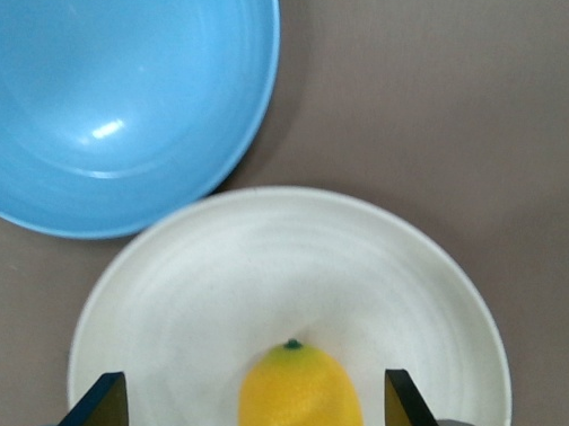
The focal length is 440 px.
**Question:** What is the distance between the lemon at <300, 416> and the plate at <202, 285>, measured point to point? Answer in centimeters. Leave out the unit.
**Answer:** 9

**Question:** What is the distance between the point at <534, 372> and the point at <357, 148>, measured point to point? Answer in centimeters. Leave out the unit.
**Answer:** 16

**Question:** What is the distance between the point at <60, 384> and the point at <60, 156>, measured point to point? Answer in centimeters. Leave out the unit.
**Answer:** 14

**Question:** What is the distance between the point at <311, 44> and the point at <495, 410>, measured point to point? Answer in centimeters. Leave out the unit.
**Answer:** 21

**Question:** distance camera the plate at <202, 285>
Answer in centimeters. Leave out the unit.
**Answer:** 23

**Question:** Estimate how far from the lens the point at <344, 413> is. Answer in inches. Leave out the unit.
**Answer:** 7

